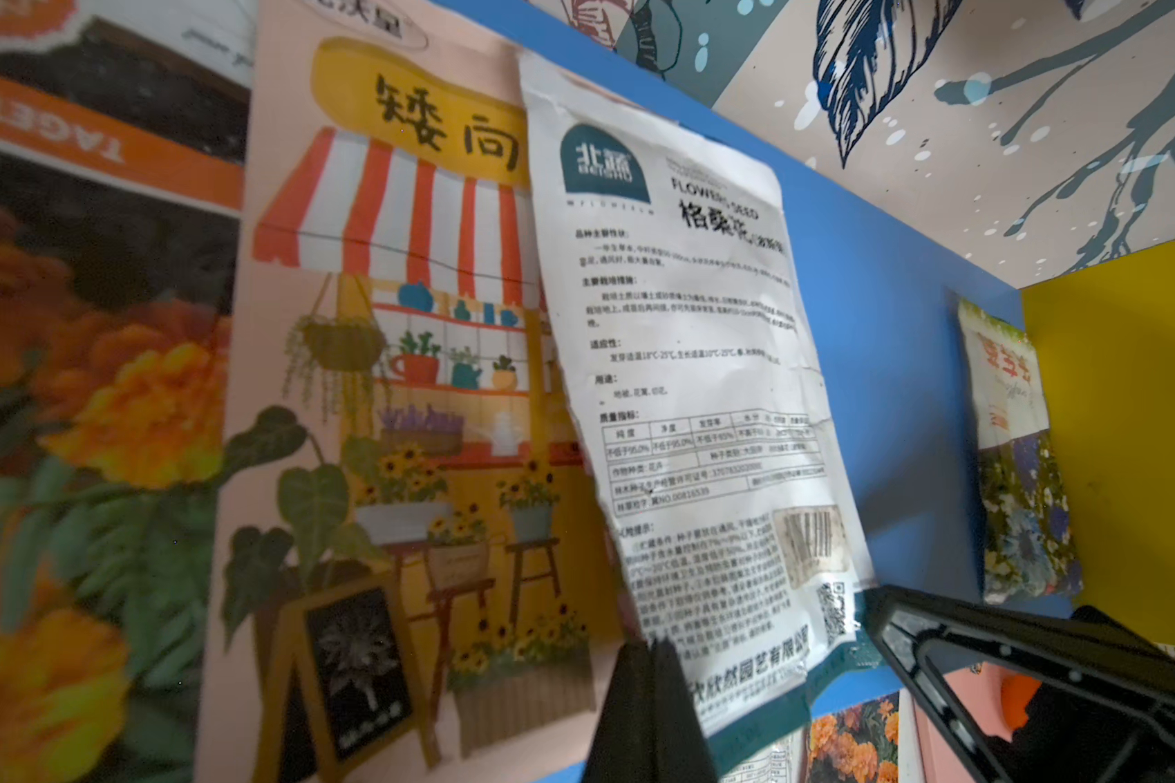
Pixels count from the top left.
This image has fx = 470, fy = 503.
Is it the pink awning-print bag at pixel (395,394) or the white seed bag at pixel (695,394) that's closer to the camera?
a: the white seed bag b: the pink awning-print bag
b
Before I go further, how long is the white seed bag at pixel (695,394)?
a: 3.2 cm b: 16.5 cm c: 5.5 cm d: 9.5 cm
b
